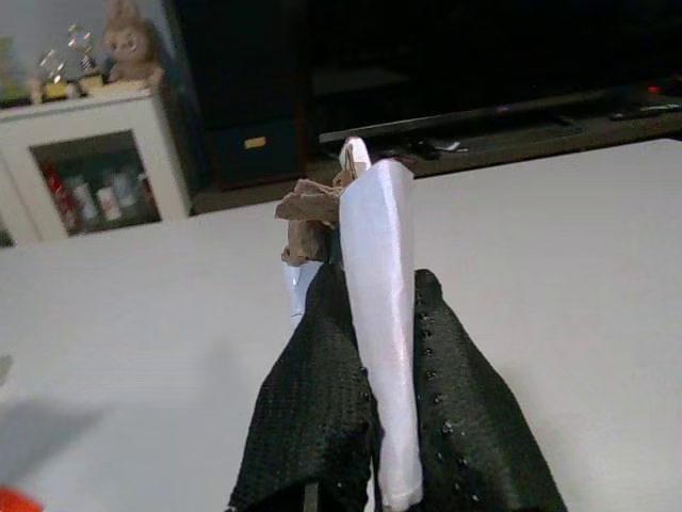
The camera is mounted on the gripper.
* **camera-to-spot at 47,472 distance:** 24cm.
* **the narrow white wrapper at 382,310-the crumpled brown scrap at 310,219 closer to camera:** The narrow white wrapper.
* **the spot at 54,163 z-depth:** 109cm.
* **distance between the crumpled brown scrap at 310,219 and the spot at 617,479:** 20cm.
* **measured depth of the spot at 71,114:** 99cm.
* **the spot at 54,163 / the spot at 71,114 distance:** 17cm.
